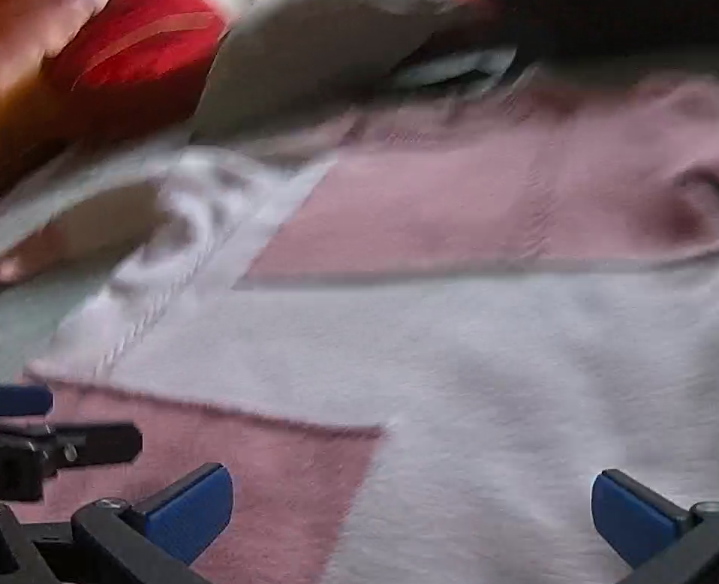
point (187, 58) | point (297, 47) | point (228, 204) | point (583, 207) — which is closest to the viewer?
point (583, 207)

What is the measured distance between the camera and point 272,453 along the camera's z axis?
0.218 m

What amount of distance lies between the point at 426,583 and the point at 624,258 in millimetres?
173

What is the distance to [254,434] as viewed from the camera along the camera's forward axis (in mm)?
230

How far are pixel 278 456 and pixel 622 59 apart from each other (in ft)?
1.833

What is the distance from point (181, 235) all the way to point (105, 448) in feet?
0.883

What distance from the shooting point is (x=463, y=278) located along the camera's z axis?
27.0cm

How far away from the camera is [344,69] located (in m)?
0.712

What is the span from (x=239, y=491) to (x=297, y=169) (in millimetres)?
338

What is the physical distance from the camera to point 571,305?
9.03 inches

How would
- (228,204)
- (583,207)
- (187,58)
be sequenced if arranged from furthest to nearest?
(187,58) > (228,204) > (583,207)

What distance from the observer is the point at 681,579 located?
58mm

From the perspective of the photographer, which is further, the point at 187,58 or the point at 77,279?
the point at 187,58

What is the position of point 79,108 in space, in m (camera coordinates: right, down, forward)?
(-0.619, -0.411, 1.076)

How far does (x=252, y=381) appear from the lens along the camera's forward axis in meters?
0.260

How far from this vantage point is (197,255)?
1.323 feet

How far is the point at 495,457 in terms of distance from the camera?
18.2 centimetres

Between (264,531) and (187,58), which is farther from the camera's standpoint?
(187,58)

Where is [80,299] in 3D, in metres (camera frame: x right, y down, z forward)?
(-0.239, 0.002, 0.437)

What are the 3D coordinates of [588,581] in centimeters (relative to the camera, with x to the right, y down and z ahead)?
(6.6, 8.4, 13.7)

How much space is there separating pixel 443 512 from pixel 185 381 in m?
0.160

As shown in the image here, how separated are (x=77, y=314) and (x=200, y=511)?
0.341 m

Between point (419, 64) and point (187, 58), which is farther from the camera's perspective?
point (187, 58)
